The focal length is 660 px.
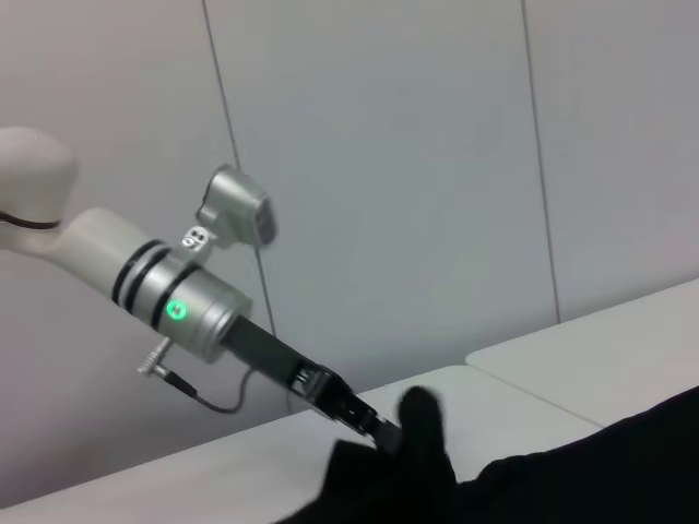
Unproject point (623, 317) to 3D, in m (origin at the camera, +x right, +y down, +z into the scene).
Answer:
(0.361, 0.072, 0.902)

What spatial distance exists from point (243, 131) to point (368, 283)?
0.251 meters

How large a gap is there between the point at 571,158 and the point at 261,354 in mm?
605

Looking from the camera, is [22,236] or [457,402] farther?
[457,402]

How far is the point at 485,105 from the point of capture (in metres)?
0.868

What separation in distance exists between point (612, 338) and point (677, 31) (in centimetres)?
44.9

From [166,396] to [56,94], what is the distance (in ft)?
1.217

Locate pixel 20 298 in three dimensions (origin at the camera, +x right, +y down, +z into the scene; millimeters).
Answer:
(-374, 39, 745)

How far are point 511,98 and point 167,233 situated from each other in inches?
18.65

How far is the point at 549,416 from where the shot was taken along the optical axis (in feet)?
2.149

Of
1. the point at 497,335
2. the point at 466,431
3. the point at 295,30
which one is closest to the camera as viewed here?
the point at 466,431

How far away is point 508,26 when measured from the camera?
0.857 metres

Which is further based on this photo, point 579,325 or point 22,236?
point 579,325

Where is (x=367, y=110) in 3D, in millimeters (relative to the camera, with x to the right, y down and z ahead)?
(14, -191, 825)

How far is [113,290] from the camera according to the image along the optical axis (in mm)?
492

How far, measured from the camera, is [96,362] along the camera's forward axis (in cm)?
78.1

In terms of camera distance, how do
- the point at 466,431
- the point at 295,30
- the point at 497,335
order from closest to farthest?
the point at 466,431
the point at 295,30
the point at 497,335

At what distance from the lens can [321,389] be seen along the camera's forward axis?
0.480 metres

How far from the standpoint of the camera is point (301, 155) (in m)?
0.813

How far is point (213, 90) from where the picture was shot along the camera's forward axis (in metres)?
0.769

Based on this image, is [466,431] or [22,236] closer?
[22,236]

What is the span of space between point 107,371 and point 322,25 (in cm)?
48.2

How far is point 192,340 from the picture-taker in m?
0.487
